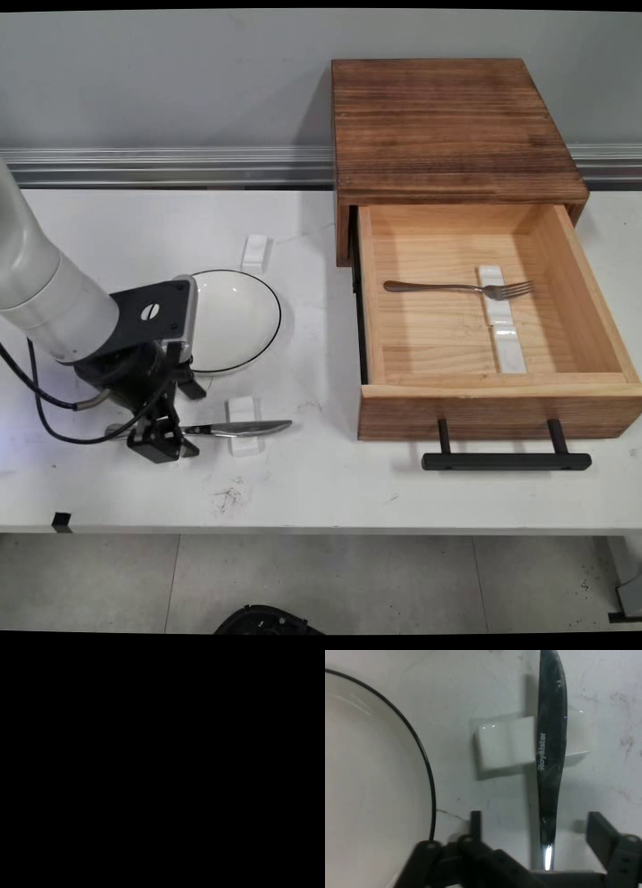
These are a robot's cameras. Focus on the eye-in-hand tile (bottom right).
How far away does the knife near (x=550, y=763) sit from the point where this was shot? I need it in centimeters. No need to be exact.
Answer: approx. 19 centimeters
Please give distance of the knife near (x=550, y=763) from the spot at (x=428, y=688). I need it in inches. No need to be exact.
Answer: approx. 4 inches
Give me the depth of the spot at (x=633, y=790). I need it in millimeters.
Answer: approx. 207 millimeters
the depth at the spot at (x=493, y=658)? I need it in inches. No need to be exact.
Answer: approx. 8 inches
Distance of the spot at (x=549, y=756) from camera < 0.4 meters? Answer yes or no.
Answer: yes
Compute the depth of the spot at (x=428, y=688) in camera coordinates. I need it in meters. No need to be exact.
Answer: approx. 0.21 meters
